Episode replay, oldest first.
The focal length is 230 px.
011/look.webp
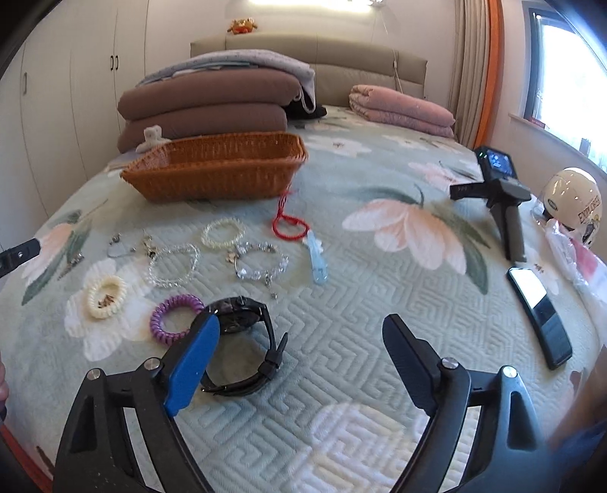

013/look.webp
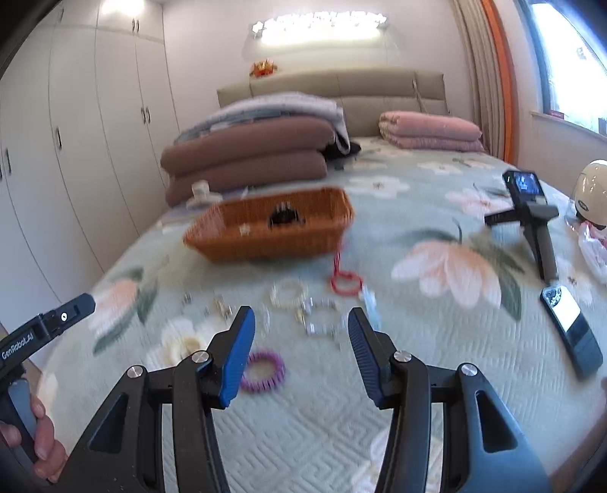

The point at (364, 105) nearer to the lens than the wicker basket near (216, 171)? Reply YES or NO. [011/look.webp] NO
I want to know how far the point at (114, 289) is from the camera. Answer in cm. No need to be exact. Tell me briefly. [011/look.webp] Roughly 18 cm from the viewpoint.
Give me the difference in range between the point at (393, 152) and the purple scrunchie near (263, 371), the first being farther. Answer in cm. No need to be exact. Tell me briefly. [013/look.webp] Looks like 86 cm.
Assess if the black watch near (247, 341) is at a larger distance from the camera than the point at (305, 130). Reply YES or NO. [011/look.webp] NO
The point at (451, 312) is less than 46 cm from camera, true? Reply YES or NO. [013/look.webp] YES
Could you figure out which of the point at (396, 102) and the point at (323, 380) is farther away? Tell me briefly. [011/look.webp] The point at (396, 102) is further away.
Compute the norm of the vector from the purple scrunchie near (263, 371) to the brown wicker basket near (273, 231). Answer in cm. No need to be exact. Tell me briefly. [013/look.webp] approx 19 cm
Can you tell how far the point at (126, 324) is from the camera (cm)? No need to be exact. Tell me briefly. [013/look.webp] That's 29 cm.
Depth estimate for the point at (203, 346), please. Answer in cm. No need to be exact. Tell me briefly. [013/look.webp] I'd say 25 cm.
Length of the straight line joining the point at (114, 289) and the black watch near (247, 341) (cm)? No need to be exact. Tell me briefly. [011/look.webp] Just about 16 cm.
